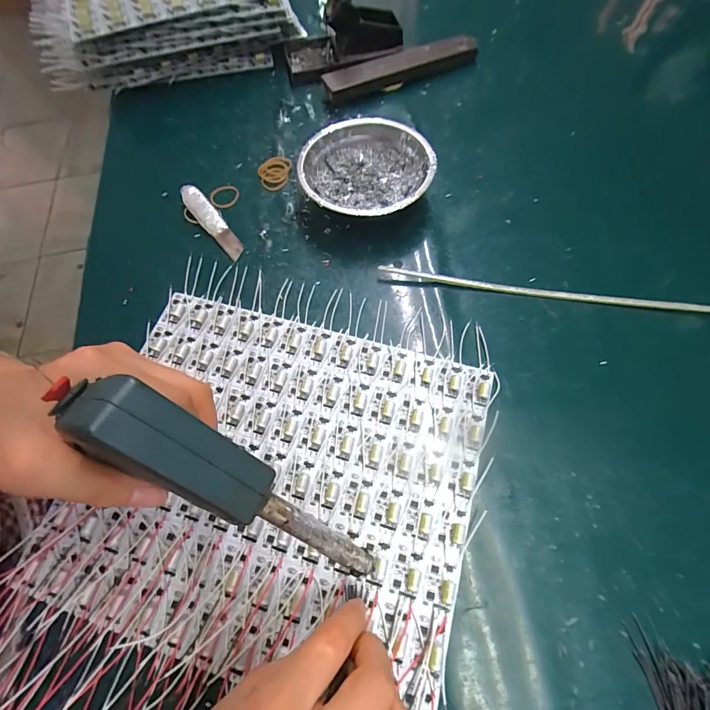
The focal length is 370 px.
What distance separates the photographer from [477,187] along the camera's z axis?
1.217 ft

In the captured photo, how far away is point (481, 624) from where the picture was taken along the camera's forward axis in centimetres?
23.1

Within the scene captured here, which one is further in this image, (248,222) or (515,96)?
(515,96)

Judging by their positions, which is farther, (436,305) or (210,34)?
(210,34)

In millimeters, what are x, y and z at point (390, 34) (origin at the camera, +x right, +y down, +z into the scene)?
(40, -368, 419)

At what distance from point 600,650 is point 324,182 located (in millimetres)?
429

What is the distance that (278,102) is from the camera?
1.485ft

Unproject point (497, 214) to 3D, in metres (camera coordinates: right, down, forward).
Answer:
(0.139, -0.137, 0.356)

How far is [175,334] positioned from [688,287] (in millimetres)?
443

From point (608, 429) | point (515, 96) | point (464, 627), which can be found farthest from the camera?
point (515, 96)

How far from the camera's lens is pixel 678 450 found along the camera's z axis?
0.260 metres

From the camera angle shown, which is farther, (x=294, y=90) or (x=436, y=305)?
(x=294, y=90)

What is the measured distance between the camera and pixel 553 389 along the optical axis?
11.30 inches

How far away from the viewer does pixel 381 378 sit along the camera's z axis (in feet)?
0.976

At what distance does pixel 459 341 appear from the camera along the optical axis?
0.306m

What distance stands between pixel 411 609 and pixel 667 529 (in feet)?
0.587

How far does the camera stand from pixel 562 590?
23.5 cm

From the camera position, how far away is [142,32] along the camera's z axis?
507 mm

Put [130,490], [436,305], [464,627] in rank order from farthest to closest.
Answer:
[436,305] → [464,627] → [130,490]

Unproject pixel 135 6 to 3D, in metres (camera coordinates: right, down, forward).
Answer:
(-0.315, -0.499, 0.523)

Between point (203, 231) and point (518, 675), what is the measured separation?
43.5 cm

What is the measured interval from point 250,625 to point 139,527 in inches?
4.11

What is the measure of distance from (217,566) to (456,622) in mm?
161
